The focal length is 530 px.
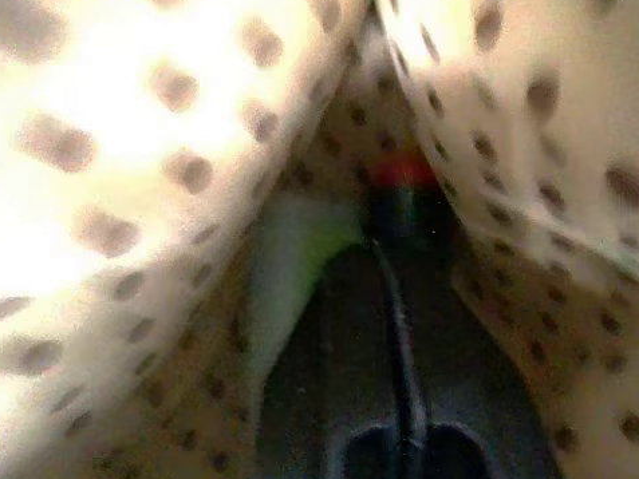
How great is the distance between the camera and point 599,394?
0.263ft

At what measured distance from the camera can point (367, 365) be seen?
0.063 m

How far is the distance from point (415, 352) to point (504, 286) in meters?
0.041

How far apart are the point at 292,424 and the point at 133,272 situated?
0.028 metres

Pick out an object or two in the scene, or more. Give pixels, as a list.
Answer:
- markers [323, 229]

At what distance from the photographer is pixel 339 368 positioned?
0.064 meters

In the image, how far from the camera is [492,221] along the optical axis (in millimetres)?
89

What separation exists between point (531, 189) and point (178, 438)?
74 mm

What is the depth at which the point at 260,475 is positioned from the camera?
0.059m

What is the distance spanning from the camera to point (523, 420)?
6.2cm

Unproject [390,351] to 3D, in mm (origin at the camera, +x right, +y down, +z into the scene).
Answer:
(9, 14, 65)

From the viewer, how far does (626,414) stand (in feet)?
0.248

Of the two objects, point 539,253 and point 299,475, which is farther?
point 539,253

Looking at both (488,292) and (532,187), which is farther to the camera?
(488,292)

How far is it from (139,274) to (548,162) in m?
0.055

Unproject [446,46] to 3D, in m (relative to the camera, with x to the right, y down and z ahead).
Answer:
(0.017, -0.027, 0.071)

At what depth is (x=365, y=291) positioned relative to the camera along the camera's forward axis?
2.95 inches
